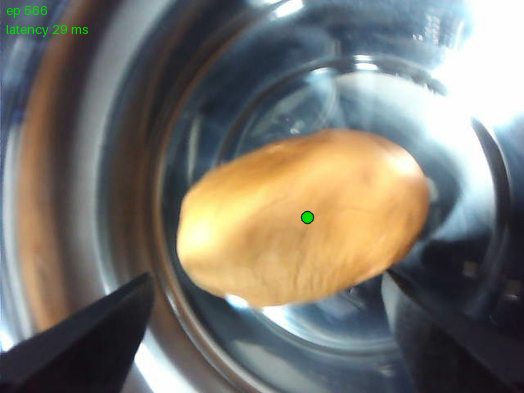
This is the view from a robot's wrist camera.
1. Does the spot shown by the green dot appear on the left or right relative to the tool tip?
right
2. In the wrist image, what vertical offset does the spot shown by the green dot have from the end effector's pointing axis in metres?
up: 0.026 m
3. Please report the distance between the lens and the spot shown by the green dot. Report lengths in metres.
0.110 m
